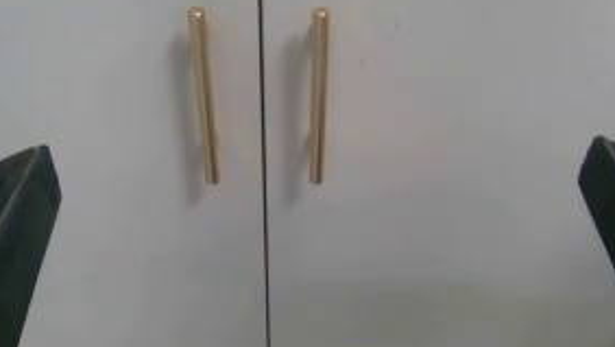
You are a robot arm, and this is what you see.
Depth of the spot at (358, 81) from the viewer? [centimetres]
Approximately 52.8 centimetres.
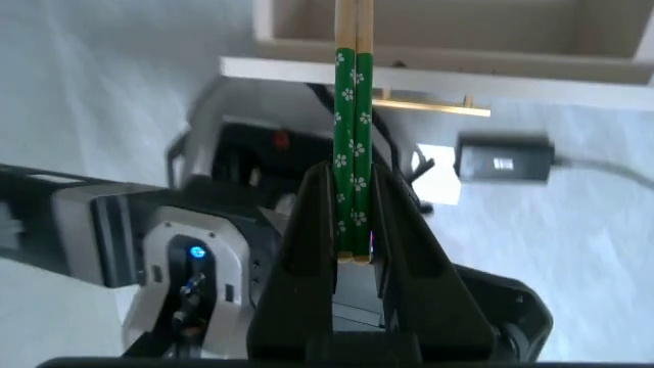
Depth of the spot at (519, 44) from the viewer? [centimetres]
Approximately 40.9 centimetres.
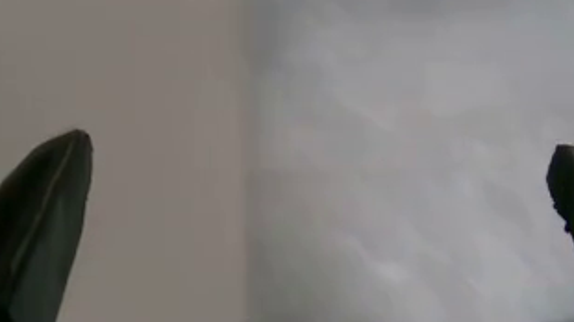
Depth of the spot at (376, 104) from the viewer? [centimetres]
Approximately 76.0 centimetres.
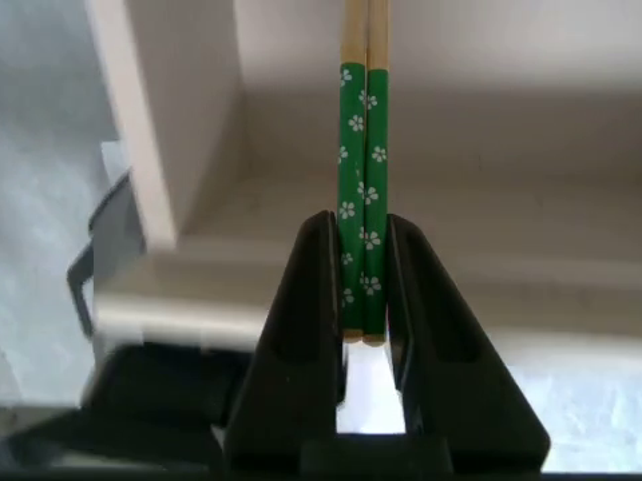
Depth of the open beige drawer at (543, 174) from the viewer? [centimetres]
Approximately 33.8 centimetres.
